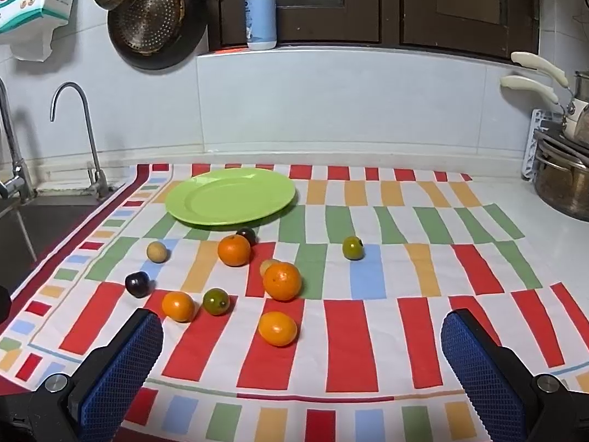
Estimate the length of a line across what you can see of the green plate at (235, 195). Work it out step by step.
Real size ≈ 21.6 cm
Edges: (166, 203), (294, 189)
Size in the image = √((294 − 166)² + (203 − 189)²) = 129 px
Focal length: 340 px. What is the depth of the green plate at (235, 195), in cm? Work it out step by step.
Depth = focal length × real size ÷ size in the image = 340 × 21.6 ÷ 129 = 56.9 cm
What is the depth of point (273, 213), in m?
0.523
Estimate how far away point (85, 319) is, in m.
0.309
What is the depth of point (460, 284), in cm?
36.0
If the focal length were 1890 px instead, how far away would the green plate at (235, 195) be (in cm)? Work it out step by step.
Depth = focal length × real size ÷ size in the image = 1890 × 21.6 ÷ 129 = 316.5 cm
